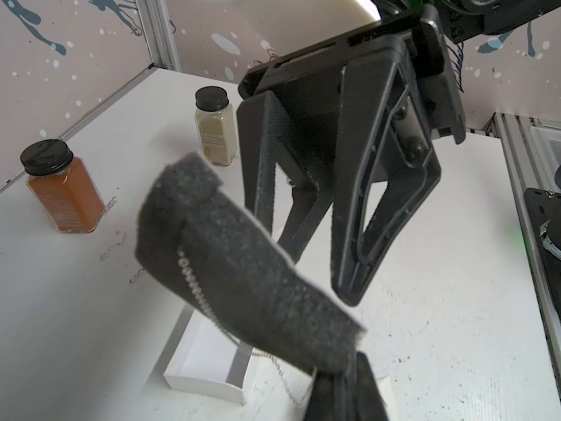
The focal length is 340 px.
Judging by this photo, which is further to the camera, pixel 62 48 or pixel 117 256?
pixel 62 48

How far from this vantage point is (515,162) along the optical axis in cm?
53.4

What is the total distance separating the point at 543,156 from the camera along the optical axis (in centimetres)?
54.0

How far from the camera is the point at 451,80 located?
0.133 metres

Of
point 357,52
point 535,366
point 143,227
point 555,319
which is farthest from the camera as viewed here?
point 555,319

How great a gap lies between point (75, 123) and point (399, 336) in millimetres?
619

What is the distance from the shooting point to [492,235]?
0.443 meters

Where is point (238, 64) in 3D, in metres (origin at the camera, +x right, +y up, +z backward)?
(-0.087, 0.303, -0.761)

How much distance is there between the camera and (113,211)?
0.502 metres

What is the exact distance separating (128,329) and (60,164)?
17.9 cm

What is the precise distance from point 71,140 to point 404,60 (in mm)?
608

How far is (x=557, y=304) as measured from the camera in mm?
371

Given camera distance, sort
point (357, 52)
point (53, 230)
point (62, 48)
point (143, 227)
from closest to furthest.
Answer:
1. point (143, 227)
2. point (357, 52)
3. point (53, 230)
4. point (62, 48)

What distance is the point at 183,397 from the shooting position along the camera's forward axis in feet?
1.166

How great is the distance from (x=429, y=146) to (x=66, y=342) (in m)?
0.397

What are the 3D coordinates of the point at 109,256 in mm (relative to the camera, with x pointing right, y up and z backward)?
(-195, -47, -457)

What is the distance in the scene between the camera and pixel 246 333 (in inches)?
3.17

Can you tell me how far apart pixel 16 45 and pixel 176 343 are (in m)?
0.464

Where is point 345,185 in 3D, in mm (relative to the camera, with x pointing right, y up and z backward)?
(22, 8, -113)

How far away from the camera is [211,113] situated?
1.593 feet

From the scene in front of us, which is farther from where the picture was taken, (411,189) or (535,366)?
(535,366)

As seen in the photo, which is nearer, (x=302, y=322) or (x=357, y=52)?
(x=302, y=322)

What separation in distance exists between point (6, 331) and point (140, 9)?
579 millimetres
